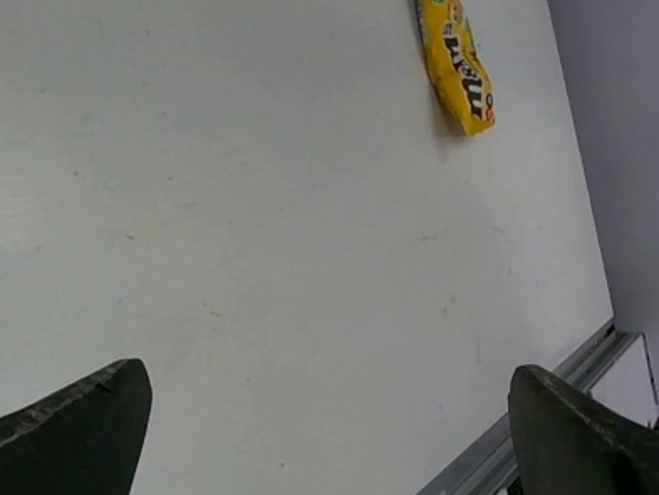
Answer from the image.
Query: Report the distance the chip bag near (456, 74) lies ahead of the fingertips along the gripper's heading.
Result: 36.1 centimeters
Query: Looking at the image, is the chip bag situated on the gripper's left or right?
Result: right
